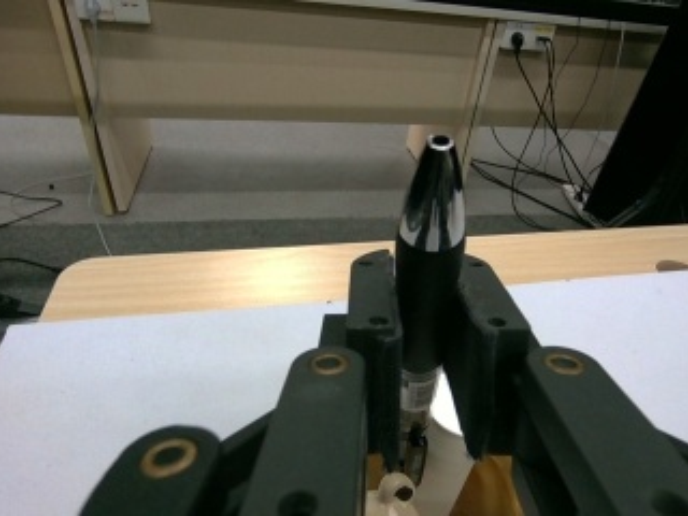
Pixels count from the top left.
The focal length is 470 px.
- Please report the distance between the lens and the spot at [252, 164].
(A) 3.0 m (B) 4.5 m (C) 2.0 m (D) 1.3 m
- C
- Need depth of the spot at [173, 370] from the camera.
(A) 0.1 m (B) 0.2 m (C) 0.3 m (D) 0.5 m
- C
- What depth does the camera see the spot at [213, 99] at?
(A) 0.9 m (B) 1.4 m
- B
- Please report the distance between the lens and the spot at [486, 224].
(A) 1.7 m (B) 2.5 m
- A
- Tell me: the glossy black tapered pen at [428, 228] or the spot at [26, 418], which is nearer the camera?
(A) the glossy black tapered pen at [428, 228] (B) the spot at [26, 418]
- A
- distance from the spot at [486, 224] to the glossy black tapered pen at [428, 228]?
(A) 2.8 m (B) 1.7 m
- B
